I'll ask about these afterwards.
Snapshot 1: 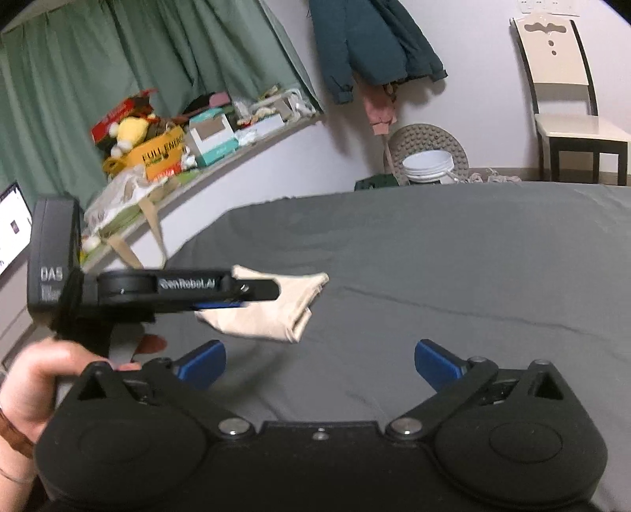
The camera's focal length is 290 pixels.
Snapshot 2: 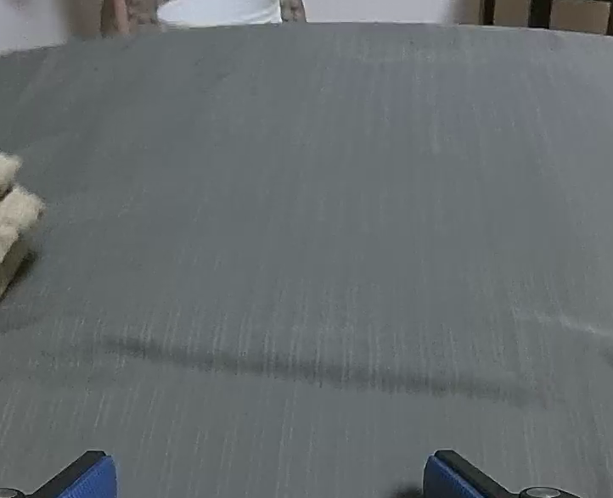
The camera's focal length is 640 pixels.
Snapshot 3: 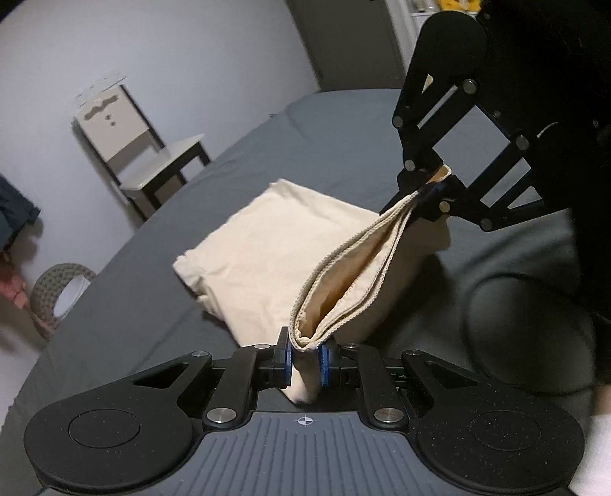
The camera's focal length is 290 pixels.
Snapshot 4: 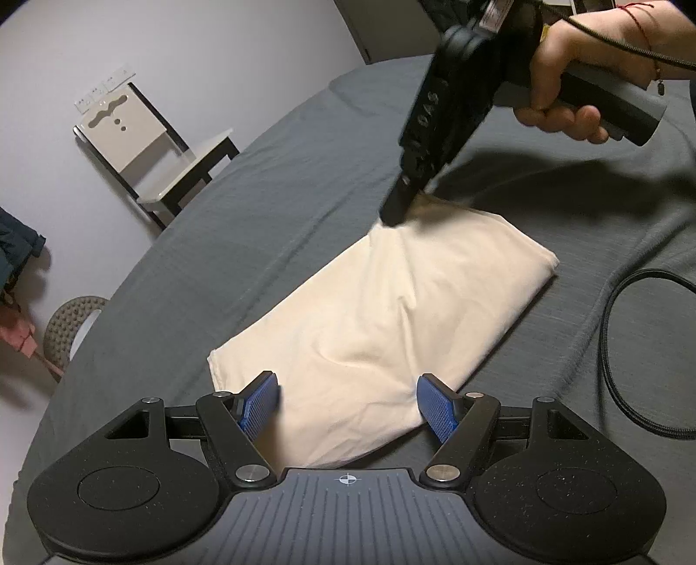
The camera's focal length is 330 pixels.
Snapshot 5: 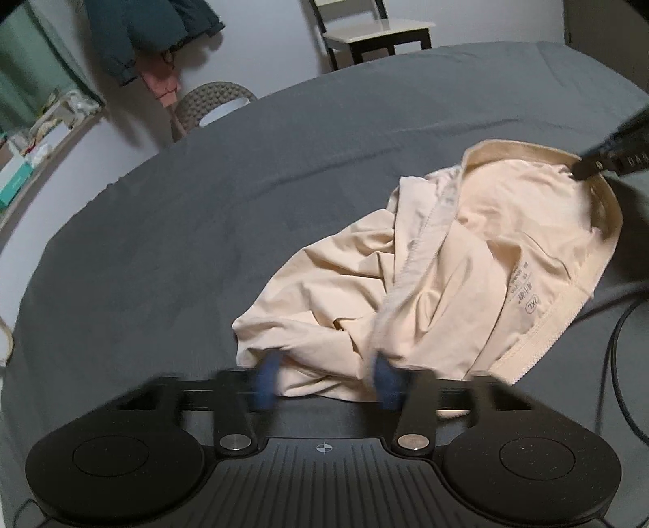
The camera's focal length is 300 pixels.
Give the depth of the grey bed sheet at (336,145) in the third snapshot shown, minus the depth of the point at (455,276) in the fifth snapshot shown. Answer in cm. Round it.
40 centimetres

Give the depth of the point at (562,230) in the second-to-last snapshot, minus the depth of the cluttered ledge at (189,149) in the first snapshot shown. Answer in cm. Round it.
-75 centimetres

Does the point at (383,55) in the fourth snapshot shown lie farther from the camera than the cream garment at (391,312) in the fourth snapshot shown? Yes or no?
yes

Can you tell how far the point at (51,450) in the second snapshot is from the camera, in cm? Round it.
17 centimetres

